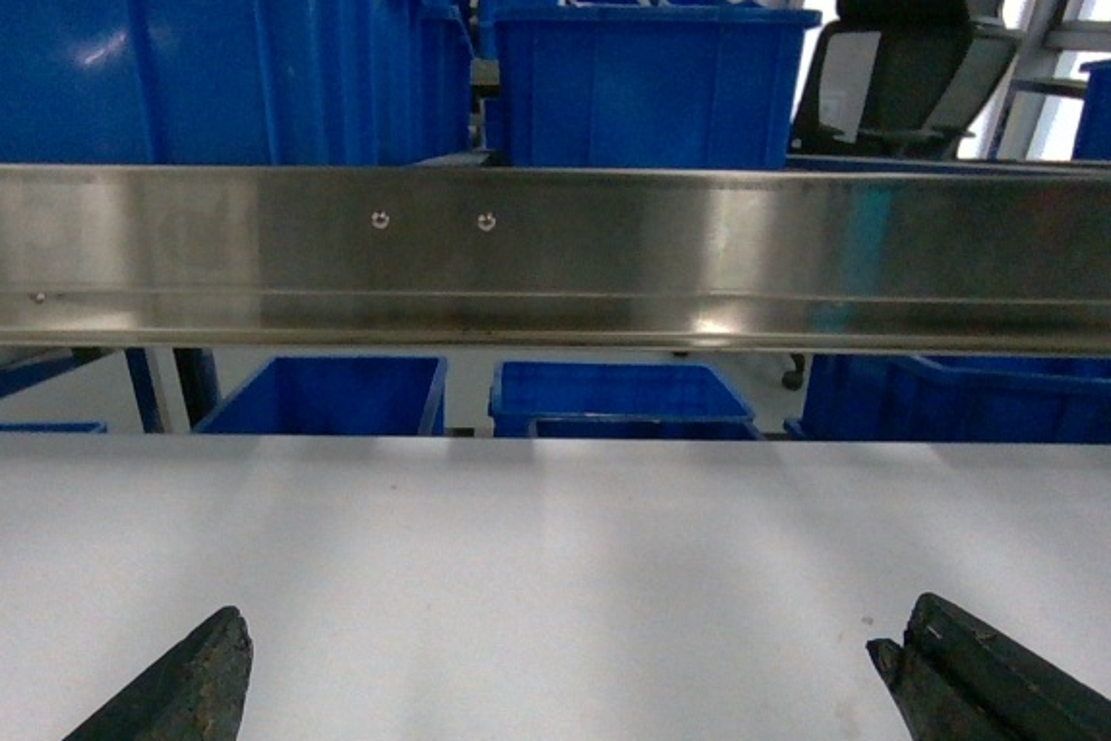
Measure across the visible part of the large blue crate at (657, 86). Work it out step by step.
Real size ≈ 31.8 cm
Edges: (502, 86), (794, 86)
Apparent size = 794 - 502 = 292 px
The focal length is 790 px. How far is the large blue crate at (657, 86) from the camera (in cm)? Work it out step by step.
Distance from the camera = focal length * real size / apparent size = 790 * 31.8 / 292 = 86.0 cm
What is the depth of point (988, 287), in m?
0.448
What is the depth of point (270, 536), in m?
0.435
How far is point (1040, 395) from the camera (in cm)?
78.0
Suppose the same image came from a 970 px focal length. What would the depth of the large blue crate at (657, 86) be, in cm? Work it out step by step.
Distance from the camera = focal length * real size / apparent size = 970 * 31.8 / 292 = 105.6 cm
